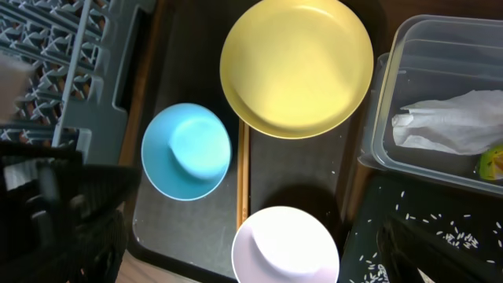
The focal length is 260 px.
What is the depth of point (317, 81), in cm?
32.4
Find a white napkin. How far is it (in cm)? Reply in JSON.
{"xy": [453, 126], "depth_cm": 27.2}
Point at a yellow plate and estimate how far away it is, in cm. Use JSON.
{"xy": [297, 59], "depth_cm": 33.1}
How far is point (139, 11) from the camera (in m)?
0.365
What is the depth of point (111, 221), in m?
0.086
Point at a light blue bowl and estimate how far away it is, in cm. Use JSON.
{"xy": [185, 144], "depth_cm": 35.9}
